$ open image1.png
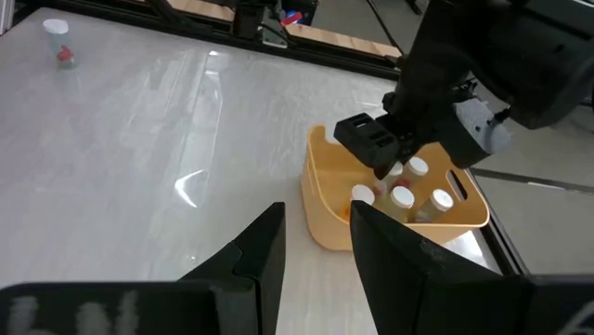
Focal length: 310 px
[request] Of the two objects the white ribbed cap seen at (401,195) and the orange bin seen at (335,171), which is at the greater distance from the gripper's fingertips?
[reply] The orange bin
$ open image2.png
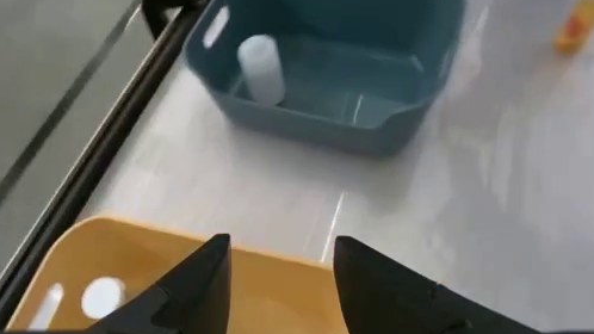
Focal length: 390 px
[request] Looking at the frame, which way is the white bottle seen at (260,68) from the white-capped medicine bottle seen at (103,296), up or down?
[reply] Up
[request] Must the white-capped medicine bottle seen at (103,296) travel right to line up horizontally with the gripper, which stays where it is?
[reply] Yes
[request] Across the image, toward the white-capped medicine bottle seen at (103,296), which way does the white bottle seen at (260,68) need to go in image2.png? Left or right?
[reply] Left
